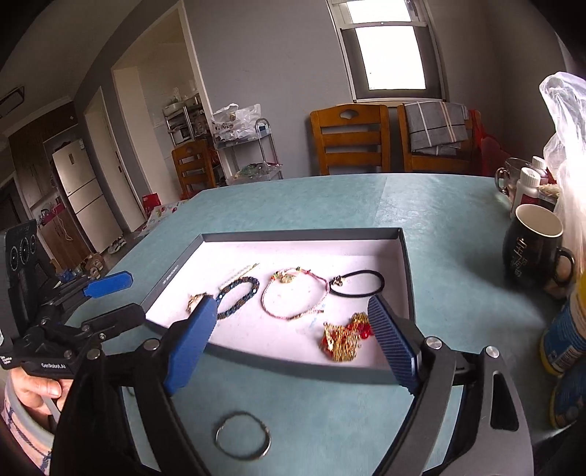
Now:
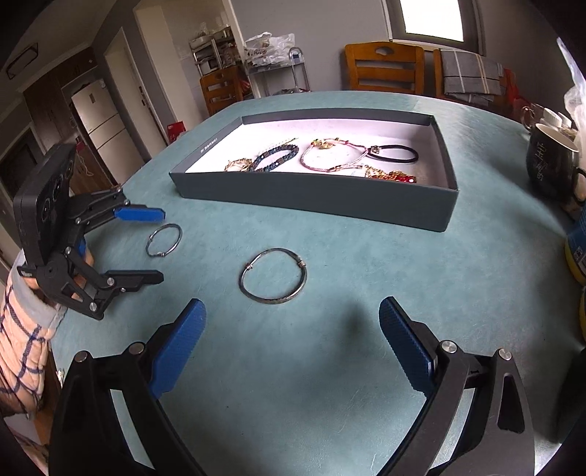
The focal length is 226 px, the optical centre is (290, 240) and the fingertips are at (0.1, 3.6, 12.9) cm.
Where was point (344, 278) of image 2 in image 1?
[304, 442]
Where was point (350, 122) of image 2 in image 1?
[312, 243]
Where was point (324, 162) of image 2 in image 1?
[285, 304]
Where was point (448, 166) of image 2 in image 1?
[411, 306]
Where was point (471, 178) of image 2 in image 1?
[442, 299]
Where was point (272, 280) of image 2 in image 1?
[242, 441]
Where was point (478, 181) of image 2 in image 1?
[450, 299]
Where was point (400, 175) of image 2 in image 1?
[362, 322]
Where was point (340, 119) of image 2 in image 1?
[301, 241]
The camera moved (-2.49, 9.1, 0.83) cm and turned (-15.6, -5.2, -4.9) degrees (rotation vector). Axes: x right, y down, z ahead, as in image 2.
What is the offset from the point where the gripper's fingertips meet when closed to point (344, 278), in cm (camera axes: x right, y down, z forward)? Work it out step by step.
Match in image 1: (304, 442)
Lens distortion: too large to triangulate
Depth ≈ 14.7 cm
Right of the camera = (x - centre x) · depth / focal length = (344 - 290) · 14.7 / 226 = 3.5 cm
Down from the camera = (y - centre y) · depth / focal length = (278 - 240) · 14.7 / 226 = 2.5 cm
From the fingertips = (right, down, depth) - fingertips = (3.5, 2.5, 14.7) - (0.1, 3.6, 12.9) = (3.4, -1.1, 1.8) cm
Would closing now pinch that exact spot? no
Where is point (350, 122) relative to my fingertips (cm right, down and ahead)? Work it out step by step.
Match in image 1: (312, 243)
Lens distortion: too large to triangulate
Depth ≈ 26.9 cm
Right of the camera ≈ 8.1 cm
Down from the camera ≈ -16.1 cm
From the fingertips = (right, down, depth) - fingertips = (8.1, -16.1, 26.9) - (0.1, 3.6, 12.9) = (8.0, -19.7, 14.0) cm
Would closing now pinch that exact spot? no
